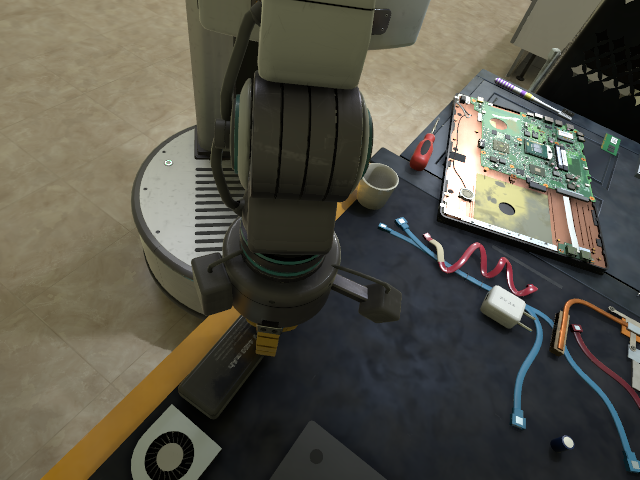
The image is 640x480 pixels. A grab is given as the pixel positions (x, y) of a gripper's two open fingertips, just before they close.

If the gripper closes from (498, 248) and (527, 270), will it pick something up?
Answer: No

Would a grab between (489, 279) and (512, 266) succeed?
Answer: No

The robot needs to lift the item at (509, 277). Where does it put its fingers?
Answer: [[483, 266], [518, 279]]

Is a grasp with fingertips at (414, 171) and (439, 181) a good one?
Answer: No

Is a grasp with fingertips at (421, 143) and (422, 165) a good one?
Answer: No

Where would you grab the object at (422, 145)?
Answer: [[408, 148], [435, 160]]

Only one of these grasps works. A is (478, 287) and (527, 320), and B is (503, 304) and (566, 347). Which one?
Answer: A

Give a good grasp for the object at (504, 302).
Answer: [[475, 293], [537, 333]]

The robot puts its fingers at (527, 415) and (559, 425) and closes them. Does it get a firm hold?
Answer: No

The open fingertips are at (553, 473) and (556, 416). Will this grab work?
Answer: Yes

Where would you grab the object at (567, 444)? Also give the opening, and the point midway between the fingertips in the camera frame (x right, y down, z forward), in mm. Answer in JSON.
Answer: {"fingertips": [[549, 427], [568, 463]], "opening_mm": 35, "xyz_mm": [246, 212, 415]}

